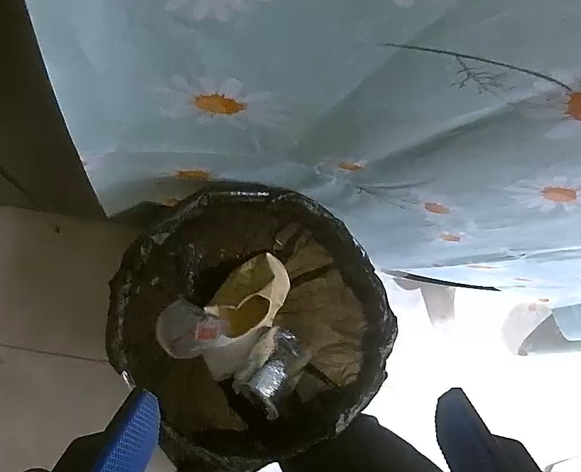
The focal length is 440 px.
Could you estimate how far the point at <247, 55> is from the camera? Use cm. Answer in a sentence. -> The camera sees the point at <247, 55> at a depth of 14 cm.
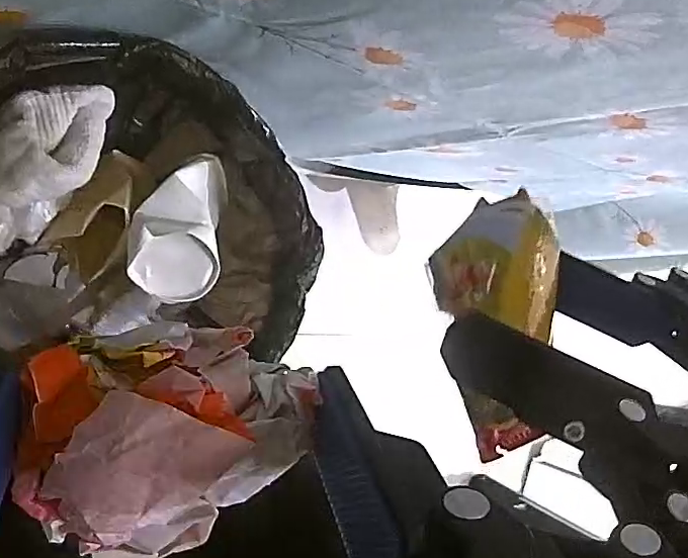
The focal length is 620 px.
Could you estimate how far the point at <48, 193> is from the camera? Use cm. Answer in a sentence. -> The camera sees the point at <48, 193> at a depth of 34 cm.
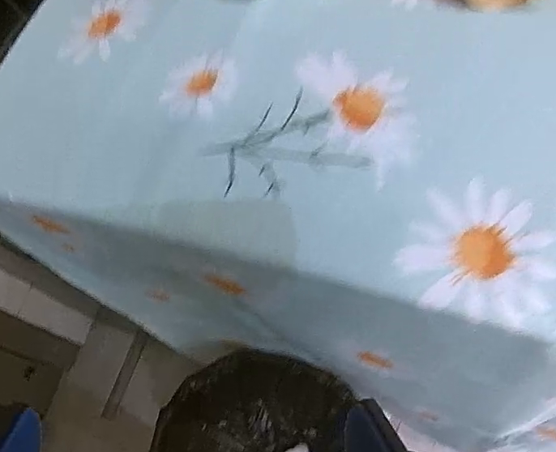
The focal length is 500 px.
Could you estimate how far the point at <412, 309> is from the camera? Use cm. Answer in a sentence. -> The camera sees the point at <412, 309> at a depth of 16 cm.
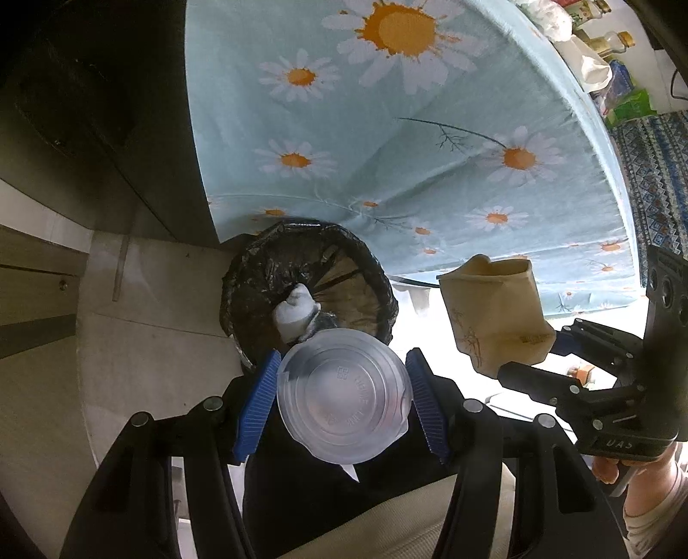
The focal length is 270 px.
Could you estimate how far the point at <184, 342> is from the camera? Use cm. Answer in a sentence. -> The camera sees the point at <184, 342> at a depth of 72 cm.
